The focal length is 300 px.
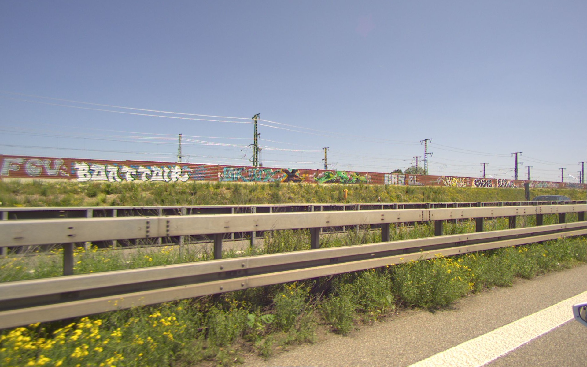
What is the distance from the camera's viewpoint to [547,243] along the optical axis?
21.6 feet

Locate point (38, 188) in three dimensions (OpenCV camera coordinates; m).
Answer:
(-23.08, 0.23, 26.96)

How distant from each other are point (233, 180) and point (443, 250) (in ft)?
106

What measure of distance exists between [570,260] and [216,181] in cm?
3277

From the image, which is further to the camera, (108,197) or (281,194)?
(281,194)

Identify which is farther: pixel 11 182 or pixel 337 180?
pixel 337 180

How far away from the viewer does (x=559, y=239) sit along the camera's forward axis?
6.52 metres

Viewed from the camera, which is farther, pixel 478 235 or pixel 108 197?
pixel 108 197

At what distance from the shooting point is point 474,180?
6684 centimetres

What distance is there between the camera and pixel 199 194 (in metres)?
32.5

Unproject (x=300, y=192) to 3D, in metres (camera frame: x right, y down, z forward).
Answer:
(0.69, 0.82, 39.03)

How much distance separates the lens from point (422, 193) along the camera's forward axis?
166 ft

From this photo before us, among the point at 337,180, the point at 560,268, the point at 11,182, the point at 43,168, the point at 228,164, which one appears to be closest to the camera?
the point at 560,268

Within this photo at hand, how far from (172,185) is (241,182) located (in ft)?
26.5

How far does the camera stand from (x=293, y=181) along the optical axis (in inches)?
1695

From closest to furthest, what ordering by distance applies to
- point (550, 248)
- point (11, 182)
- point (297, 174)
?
point (550, 248)
point (11, 182)
point (297, 174)

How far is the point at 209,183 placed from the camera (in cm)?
3519

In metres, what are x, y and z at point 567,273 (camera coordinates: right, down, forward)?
(4.81, 1.50, 5.33)

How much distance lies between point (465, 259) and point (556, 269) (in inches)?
93.2

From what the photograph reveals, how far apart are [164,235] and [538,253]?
6.98 metres

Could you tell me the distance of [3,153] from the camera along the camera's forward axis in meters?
27.6

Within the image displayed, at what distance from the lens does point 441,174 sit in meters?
60.9

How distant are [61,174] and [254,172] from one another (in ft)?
67.1
